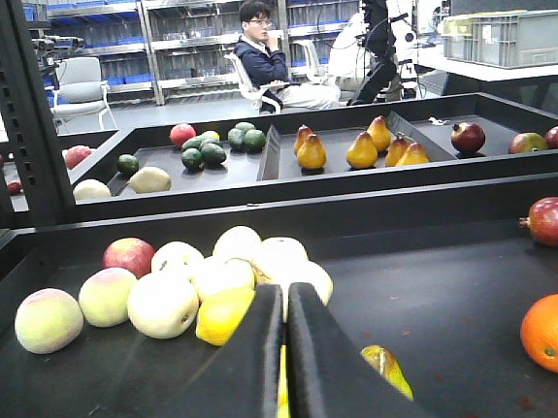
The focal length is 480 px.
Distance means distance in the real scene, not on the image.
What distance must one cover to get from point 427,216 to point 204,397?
809 millimetres

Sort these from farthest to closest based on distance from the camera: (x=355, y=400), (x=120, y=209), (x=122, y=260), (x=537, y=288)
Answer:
(x=120, y=209) > (x=122, y=260) > (x=537, y=288) > (x=355, y=400)

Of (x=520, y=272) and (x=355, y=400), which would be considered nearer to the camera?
(x=355, y=400)

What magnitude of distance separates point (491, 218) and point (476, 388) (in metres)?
0.425

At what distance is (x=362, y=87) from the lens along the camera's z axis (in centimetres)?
252.7

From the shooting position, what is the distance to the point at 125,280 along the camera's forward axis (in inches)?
25.77

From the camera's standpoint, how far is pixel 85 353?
0.605 m

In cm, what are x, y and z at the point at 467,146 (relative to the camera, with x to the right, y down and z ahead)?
(46.0, -15.2, 117.6)

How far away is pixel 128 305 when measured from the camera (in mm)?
603

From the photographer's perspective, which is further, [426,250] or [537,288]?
[426,250]

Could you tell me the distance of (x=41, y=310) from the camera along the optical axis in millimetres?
593

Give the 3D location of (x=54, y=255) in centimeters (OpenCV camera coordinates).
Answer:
(-38.3, 8.0, 83.2)

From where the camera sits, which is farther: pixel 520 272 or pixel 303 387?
pixel 520 272

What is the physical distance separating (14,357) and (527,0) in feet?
10.892

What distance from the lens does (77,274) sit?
2.648 ft

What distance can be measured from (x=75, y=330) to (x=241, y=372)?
1.991 feet

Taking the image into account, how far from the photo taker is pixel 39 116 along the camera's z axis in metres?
0.812

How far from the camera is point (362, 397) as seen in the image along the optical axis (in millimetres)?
71

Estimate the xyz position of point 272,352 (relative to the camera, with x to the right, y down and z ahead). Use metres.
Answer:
(-0.001, 0.025, 0.085)

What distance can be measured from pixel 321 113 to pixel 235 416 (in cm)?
155.7

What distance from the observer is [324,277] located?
1.957 feet

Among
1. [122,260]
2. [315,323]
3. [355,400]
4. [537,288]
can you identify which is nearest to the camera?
[355,400]

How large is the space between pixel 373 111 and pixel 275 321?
1.551 meters
